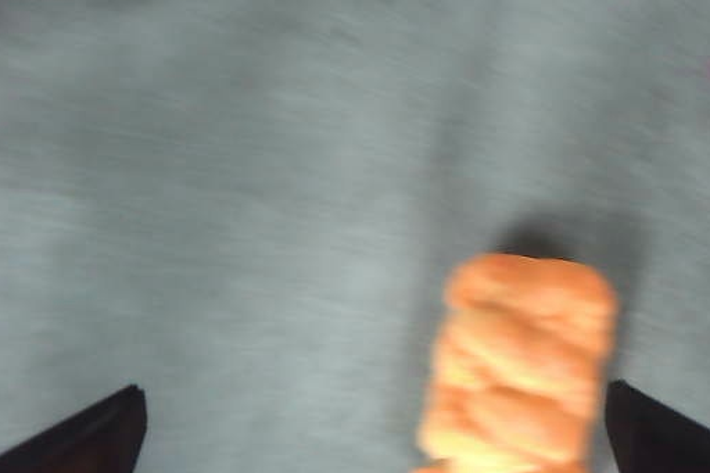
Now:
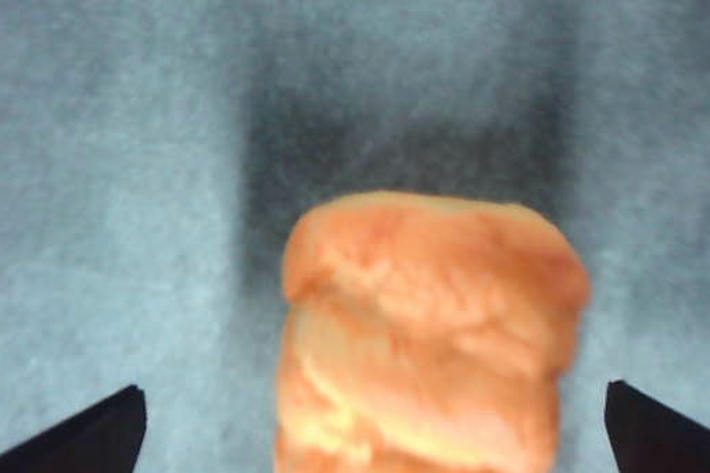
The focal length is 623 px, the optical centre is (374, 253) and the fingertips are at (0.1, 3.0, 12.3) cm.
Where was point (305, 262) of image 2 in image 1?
[462, 284]
